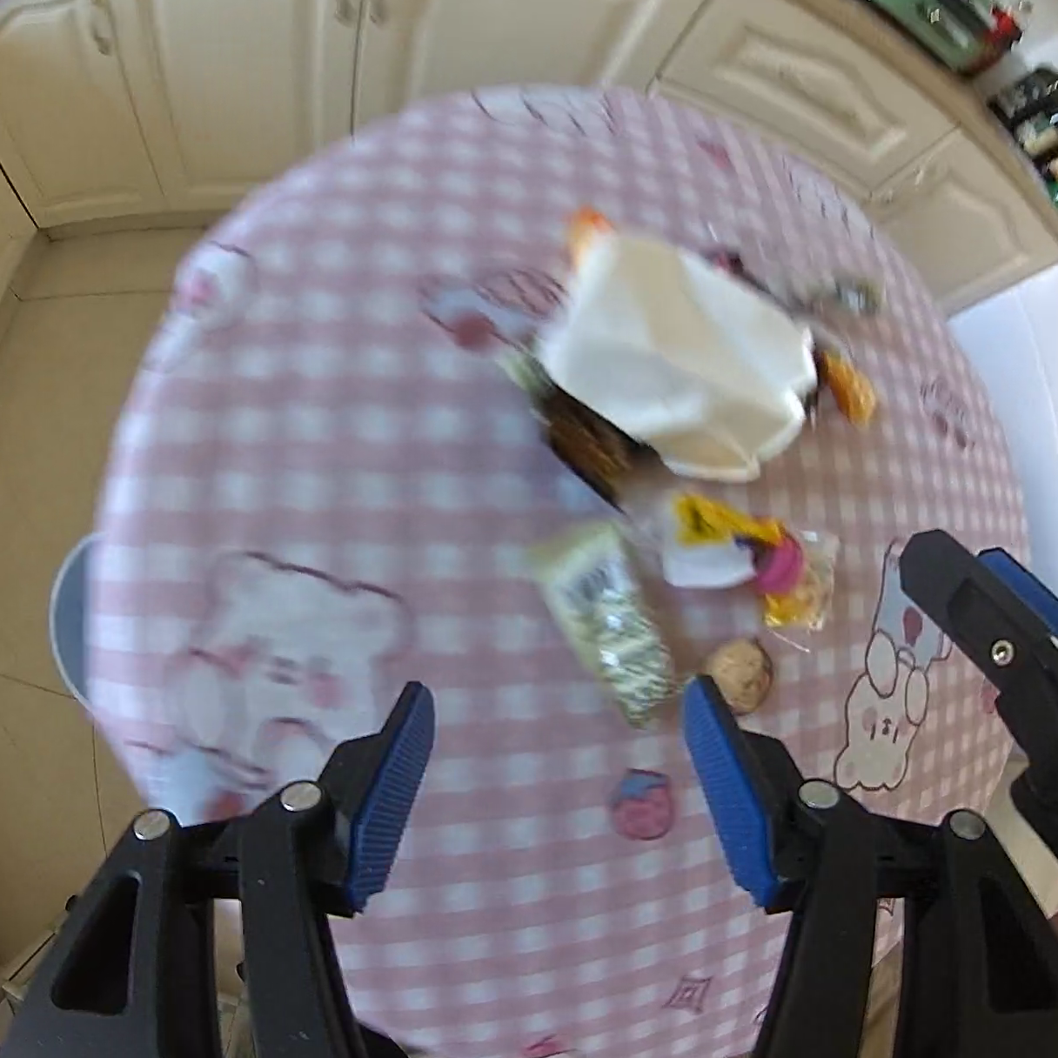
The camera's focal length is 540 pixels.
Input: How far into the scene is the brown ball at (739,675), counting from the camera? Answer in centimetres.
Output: 20.2 cm
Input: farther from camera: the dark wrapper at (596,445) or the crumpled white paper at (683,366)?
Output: the dark wrapper
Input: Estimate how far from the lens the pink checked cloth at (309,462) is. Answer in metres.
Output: 0.167 m
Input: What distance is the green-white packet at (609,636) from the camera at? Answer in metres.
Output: 0.193 m
